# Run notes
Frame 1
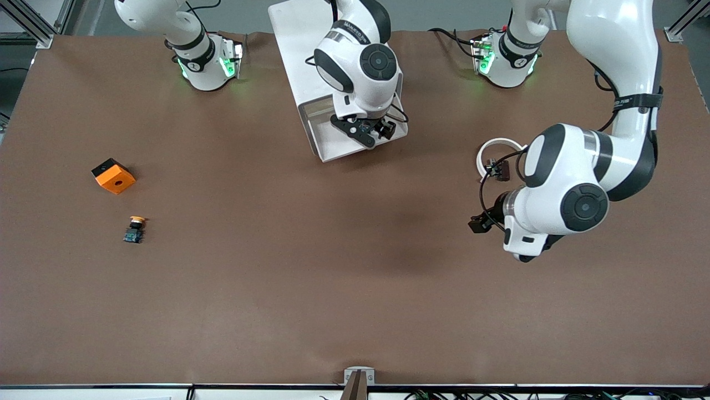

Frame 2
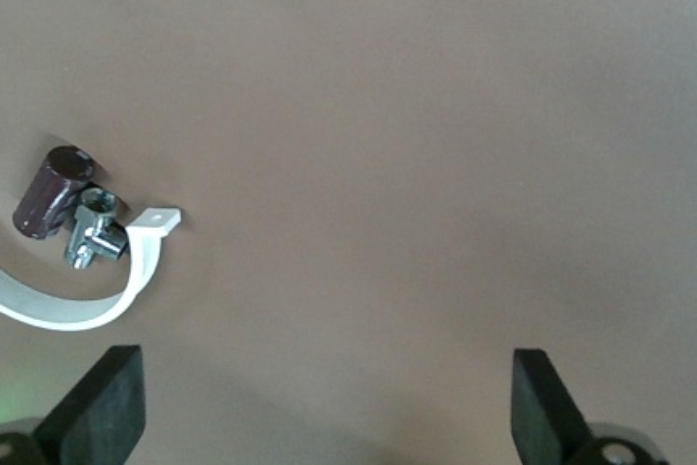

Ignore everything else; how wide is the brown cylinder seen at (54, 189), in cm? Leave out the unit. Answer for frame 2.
2.9
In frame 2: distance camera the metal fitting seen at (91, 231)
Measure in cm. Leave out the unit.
40.3
